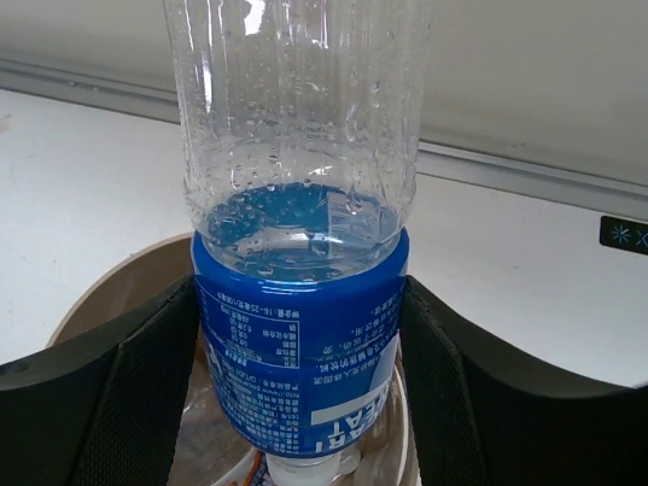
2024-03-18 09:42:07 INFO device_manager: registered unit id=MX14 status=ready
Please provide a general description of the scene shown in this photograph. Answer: Two dark gripper fingers hold a clear plastic bottle upside down, with some liquid remaining inside it. Beneath it is a round, open container with a few items inside. A pale, flat surface surrounds the container.
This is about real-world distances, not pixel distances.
Please determine how far apart pixel (607, 12) and pixel (273, 455) are. A rough figure will do. Answer: 36 centimetres
In the actual world, pixel (574, 311) is how far from the bottle seen at (295, 337)? A rough figure will do. Answer: 43 centimetres or so.
I'd like the distance from the camera to the bottle seen at (295, 337). A rough figure will do. Answer: I'd estimate 12 centimetres.
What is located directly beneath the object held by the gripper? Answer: A round, open container is beneath the held object.
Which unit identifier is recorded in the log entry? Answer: MX14
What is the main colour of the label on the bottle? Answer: Blue.
